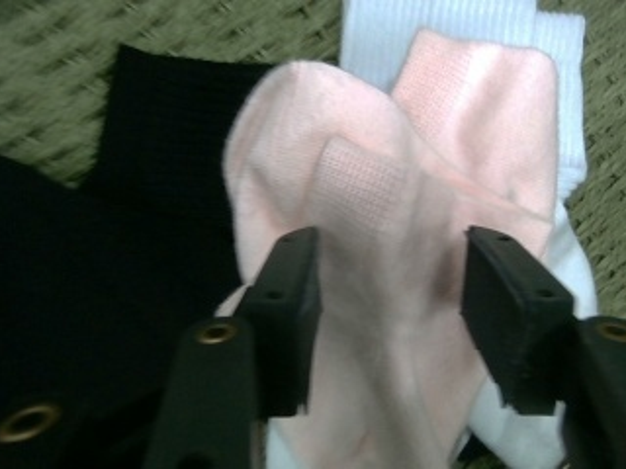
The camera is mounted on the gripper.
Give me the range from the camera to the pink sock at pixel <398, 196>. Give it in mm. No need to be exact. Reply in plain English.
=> The depth is 88 mm.
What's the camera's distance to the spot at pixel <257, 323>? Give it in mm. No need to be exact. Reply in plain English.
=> That's 69 mm.
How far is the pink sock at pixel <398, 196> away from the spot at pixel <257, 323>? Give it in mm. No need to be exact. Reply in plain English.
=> 39 mm
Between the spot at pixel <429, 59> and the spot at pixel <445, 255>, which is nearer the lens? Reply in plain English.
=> The spot at pixel <445, 255>.
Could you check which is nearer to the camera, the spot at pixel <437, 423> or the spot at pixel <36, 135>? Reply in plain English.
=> The spot at pixel <437, 423>, by the look of it.
